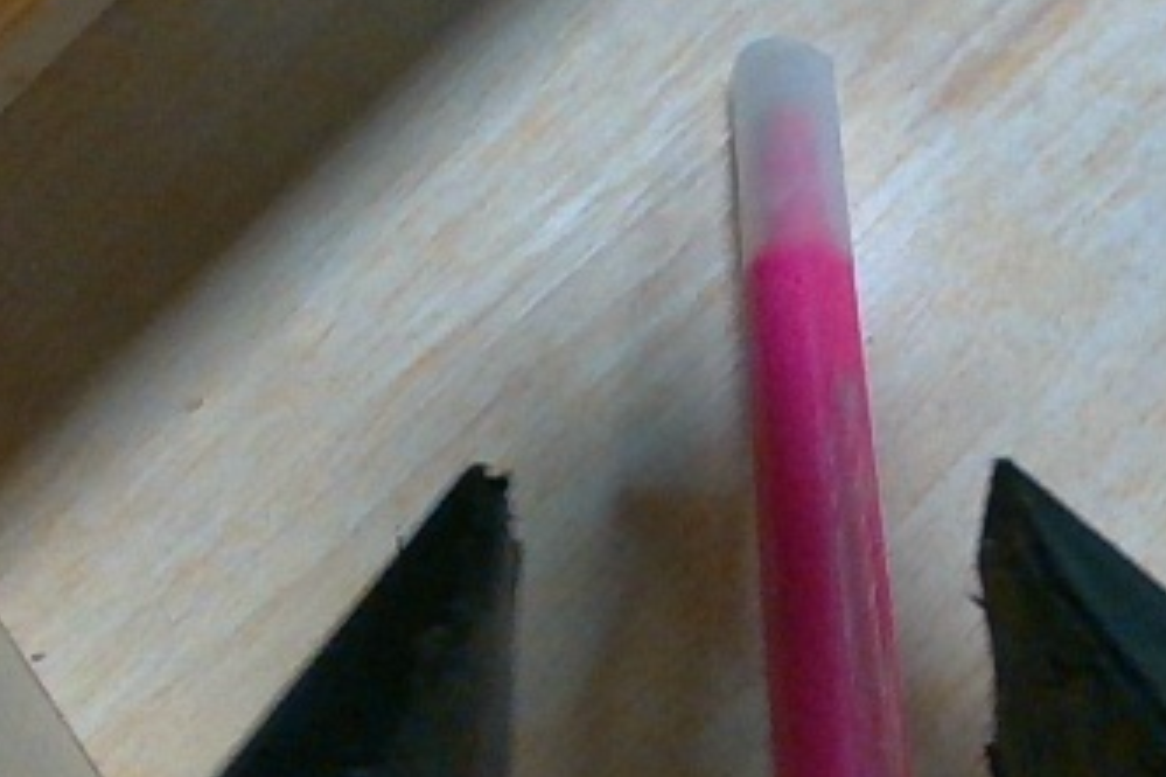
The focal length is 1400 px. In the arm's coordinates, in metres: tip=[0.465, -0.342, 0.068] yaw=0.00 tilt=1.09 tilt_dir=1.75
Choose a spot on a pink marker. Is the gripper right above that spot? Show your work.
Pink marker: pixel (828, 719)
Spot straight below the gripper: (853, 737)
Gap right in the image ~ -0.003 m
Gap up in the image ~ 0.002 m
Image right, in the arm's axes = (cos(yaw), sin(yaw)) = (cos(0.00), sin(0.00)) = (1.000, 0.000)
Image up, in the arm's axes = (-sin(yaw), cos(yaw)) = (0.000, 1.000)
Move = gap right * image right + gap up * image up = -0.003 * (1.000, 0.000) + 0.002 * (0.000, 1.000) = (-0.003, 0.002) m
Goal = tip + move = (0.465, -0.342) + (-0.003, 0.002) = (0.462, -0.340) m
Distance to move = sqrt((-0.003)**2 + 0.002**2) = 0.004 m
Lined up (within 0.02 m)? 0.004 < 0.02, so yes
